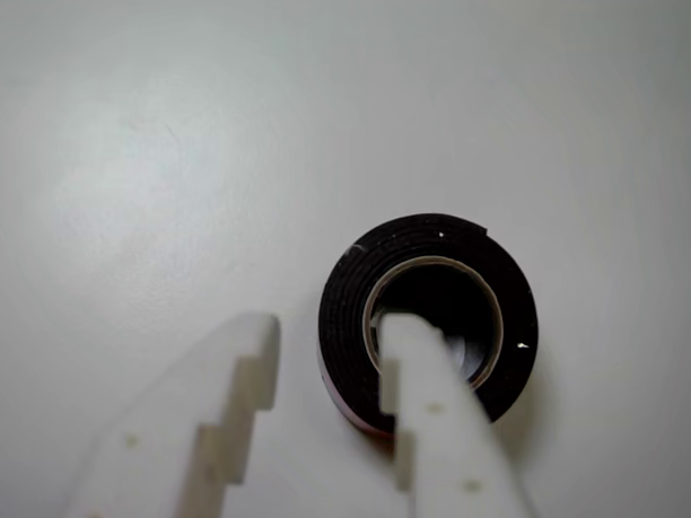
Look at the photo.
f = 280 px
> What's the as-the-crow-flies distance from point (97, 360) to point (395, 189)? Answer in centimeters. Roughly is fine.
22 centimeters
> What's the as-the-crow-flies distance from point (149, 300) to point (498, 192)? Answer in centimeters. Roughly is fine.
25 centimeters
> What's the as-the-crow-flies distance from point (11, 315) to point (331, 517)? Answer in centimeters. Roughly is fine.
23 centimeters
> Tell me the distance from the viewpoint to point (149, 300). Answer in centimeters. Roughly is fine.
17 centimeters
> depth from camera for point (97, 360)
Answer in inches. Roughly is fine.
7 inches
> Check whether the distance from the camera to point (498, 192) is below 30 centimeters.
Yes
